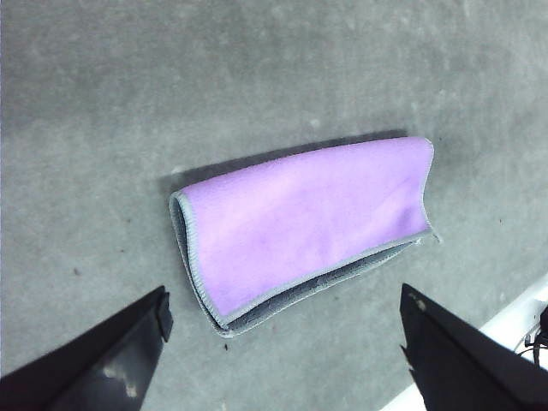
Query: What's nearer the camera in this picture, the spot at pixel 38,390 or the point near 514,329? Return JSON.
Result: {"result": "spot at pixel 38,390"}
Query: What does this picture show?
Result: A folded purple cloth with grey stitched edges lies on a grey speckled surface, with two black gripper fingers at the bottom of the view.
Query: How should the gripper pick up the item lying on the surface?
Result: Pinch the fabric gently and lift.
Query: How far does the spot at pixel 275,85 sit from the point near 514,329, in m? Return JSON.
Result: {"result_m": 0.499}
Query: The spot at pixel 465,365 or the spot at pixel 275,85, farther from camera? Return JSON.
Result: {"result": "spot at pixel 275,85"}
